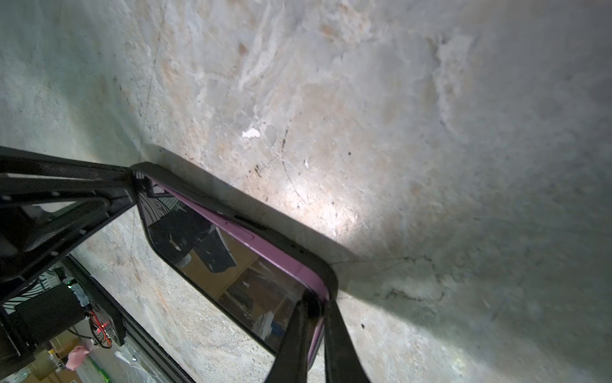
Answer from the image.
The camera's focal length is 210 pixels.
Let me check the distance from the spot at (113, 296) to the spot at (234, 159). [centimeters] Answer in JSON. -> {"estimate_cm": 34.5}
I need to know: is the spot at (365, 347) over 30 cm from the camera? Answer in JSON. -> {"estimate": false}
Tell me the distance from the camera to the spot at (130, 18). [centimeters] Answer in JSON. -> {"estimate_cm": 11.8}
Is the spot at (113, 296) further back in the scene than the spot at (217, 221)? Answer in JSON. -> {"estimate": true}
